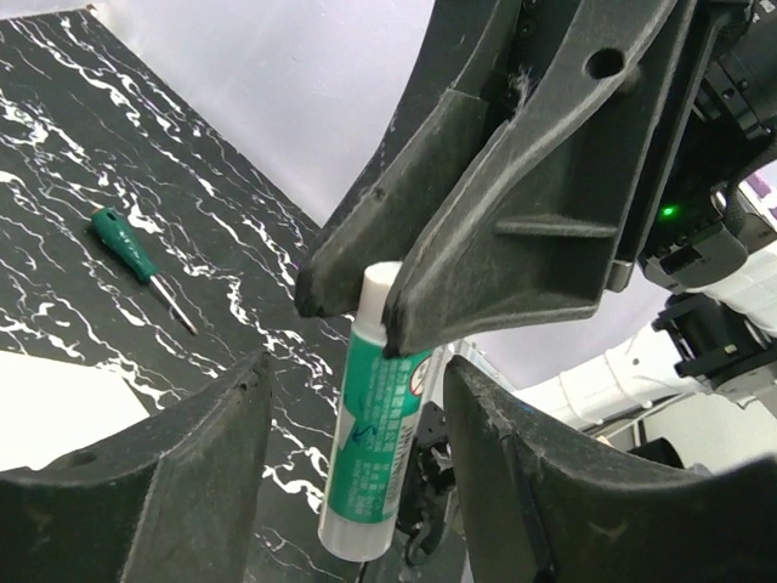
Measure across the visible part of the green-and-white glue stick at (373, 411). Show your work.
Real size: about 1.8 cm
Edge pixels: (339, 405), (418, 419)
Size in the image = sqrt((418 - 339)^2 + (419 - 405)^2) = 80 px
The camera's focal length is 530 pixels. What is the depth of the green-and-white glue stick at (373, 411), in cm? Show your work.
Depth = focal length * real size / size in the image = 530 * 1.8 / 80 = 11.9 cm
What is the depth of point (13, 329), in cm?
44.4
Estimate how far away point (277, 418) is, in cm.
57.1
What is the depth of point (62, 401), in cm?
43.8
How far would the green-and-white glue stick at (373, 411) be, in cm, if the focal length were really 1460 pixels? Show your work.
Depth = focal length * real size / size in the image = 1460 * 1.8 / 80 = 32.9 cm
